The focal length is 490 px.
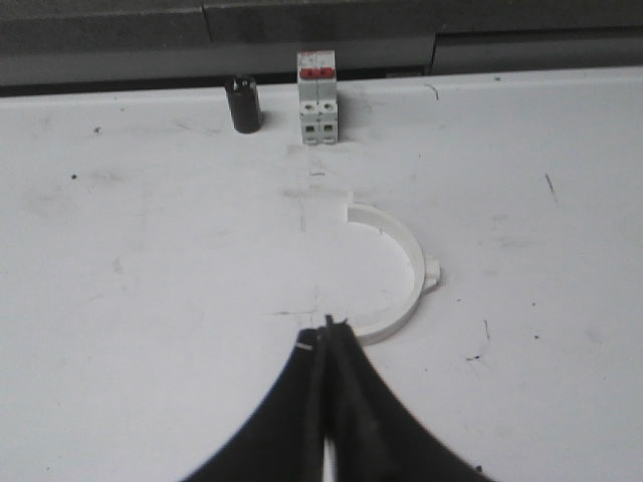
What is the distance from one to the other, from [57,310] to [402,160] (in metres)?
0.324

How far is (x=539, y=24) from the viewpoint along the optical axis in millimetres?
489

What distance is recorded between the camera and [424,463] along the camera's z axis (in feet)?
0.209

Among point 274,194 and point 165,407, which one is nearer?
point 165,407

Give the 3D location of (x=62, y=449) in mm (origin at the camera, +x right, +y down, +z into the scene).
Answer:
(-171, 147, 334)

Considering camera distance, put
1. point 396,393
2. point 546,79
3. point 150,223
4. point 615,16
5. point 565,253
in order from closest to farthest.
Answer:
point 396,393, point 565,253, point 150,223, point 615,16, point 546,79

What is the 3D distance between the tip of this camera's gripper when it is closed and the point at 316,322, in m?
0.266

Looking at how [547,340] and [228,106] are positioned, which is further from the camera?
[228,106]

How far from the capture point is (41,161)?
1.604 ft

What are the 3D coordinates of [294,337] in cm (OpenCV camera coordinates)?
(-1.8, 8.2, 37.3)

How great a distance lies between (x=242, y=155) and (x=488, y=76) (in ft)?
0.913

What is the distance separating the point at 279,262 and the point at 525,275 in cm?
19.8

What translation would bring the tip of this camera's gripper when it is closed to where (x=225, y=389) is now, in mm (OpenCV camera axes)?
(-69, 82, 236)

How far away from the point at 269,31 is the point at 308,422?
1.563 ft

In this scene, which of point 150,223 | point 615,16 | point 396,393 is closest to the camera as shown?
point 396,393

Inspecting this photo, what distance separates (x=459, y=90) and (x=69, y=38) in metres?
0.397

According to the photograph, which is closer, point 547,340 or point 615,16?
point 547,340

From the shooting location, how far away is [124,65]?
530mm

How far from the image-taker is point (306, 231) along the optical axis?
43.0 centimetres

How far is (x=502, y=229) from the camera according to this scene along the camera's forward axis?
421mm

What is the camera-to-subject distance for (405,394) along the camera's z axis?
345 mm

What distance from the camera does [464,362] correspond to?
35.6 cm

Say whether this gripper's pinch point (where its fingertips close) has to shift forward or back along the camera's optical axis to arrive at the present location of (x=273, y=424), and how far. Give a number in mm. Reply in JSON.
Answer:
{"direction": "back", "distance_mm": 42}

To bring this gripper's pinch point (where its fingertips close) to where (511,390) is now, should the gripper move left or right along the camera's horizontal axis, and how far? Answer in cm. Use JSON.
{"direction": "right", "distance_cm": 13.0}

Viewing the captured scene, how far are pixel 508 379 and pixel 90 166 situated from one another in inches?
16.26

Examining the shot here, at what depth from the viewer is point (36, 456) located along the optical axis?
332 millimetres

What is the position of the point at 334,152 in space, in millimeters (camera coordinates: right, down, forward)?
(15, -75, 482)
